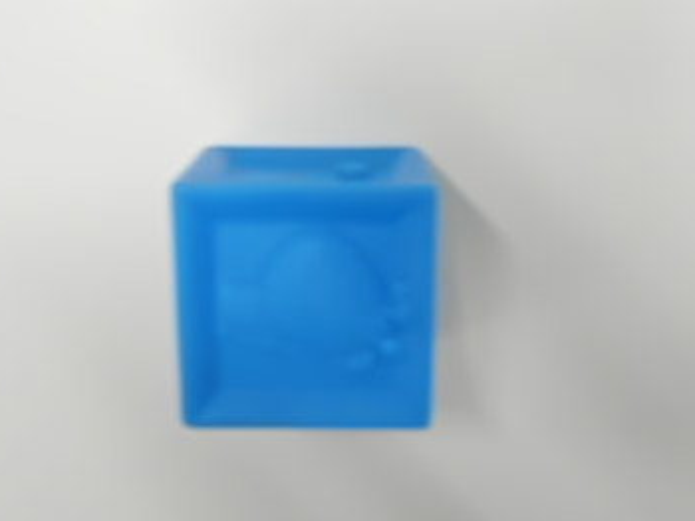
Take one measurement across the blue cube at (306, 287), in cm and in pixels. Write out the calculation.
Real span ≈ 5.2 cm
Edge pixels: (177, 287), (433, 287)
Span in the image = 433 - 177 = 256 px
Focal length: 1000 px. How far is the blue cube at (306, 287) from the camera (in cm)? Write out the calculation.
Depth = focal length · real span / span in the image = 1000 · 5.2 / 256 = 20.3 cm
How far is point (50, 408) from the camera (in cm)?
26.9
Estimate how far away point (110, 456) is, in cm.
27.3
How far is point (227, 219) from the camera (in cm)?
20.2
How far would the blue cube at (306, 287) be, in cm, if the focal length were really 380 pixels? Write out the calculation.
Depth = focal length · real span / span in the image = 380 · 5.2 / 256 = 7.7 cm
